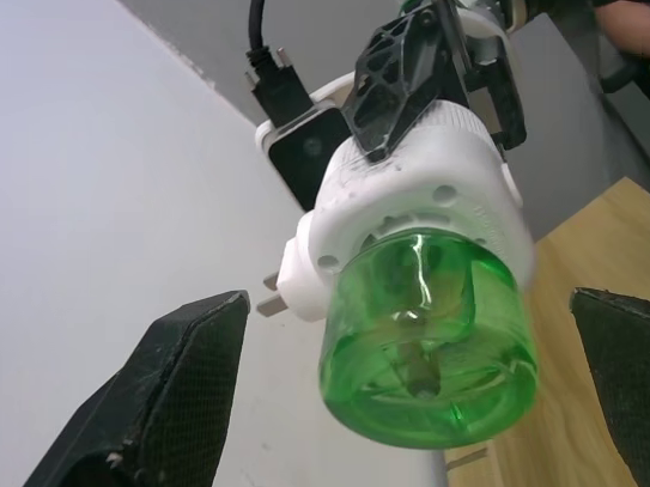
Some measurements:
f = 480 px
### For a two-finger grasp, how wide is the green bottle located at (427, 360)?
4.1 cm

